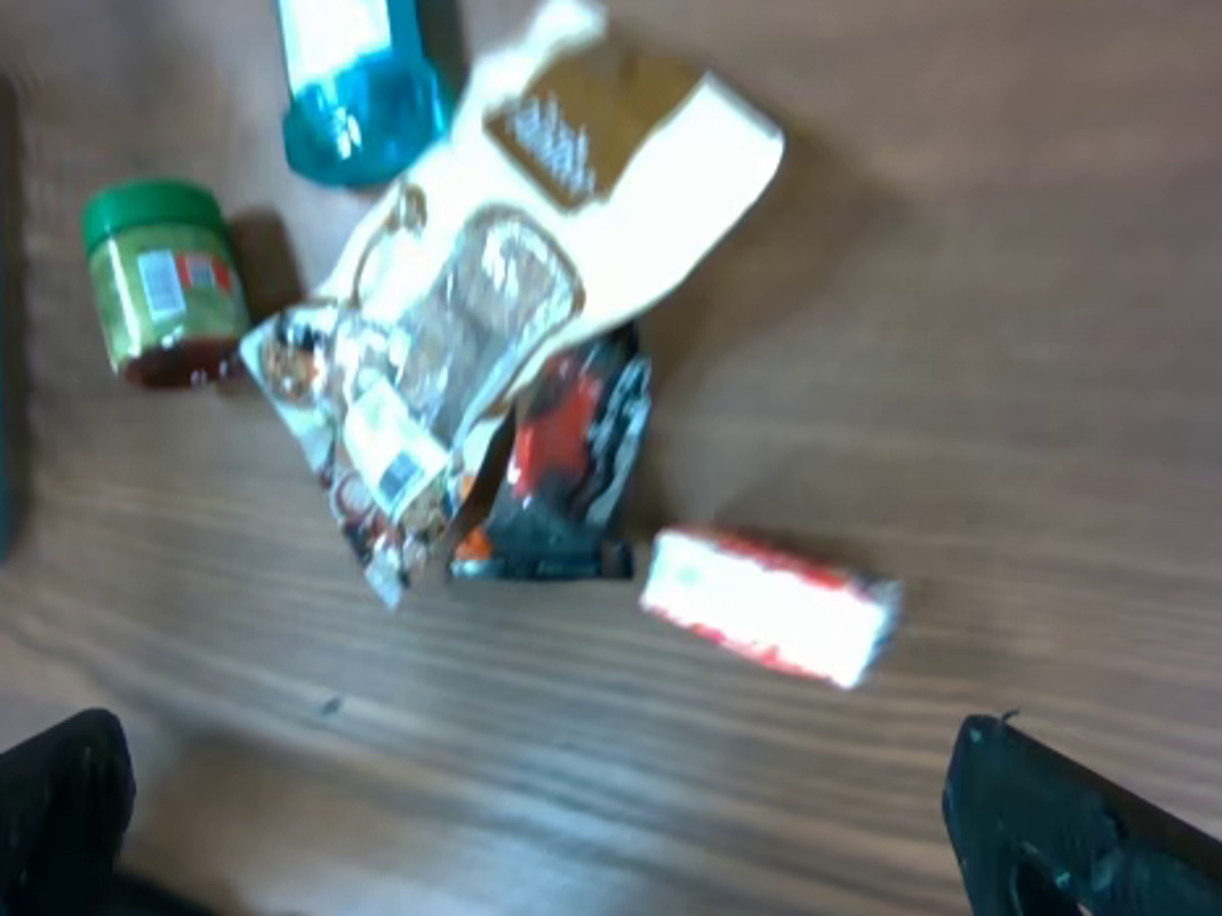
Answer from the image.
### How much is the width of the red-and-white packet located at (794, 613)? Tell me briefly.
The red-and-white packet located at (794, 613) measures 3.4cm across.

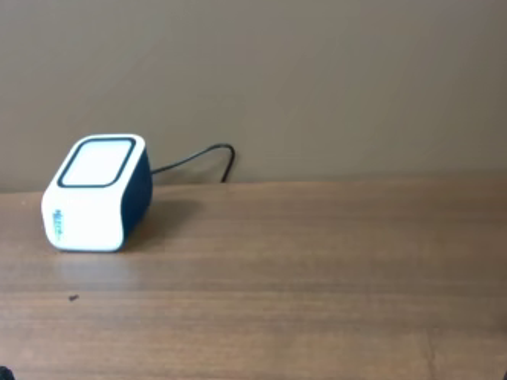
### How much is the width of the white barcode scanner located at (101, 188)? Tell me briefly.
The white barcode scanner located at (101, 188) measures 11.0cm across.

